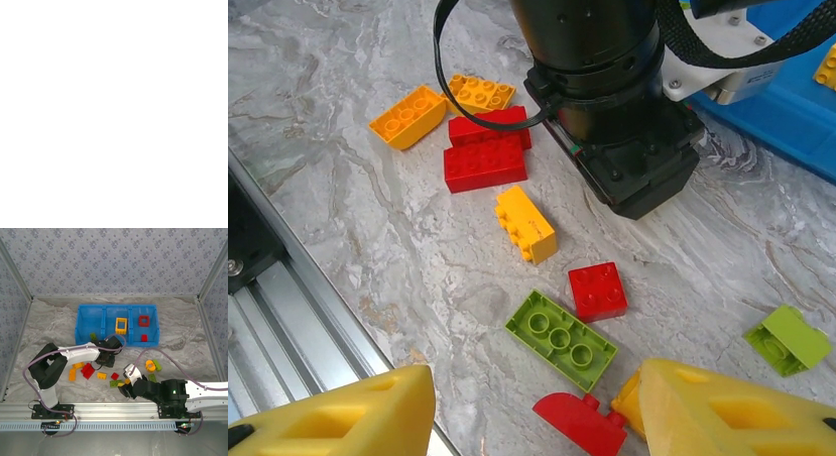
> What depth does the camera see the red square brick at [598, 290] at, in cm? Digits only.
25.0
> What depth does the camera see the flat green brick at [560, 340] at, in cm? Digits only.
24.0
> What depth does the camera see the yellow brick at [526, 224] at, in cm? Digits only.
26.5
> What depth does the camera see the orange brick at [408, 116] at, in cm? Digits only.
34.8
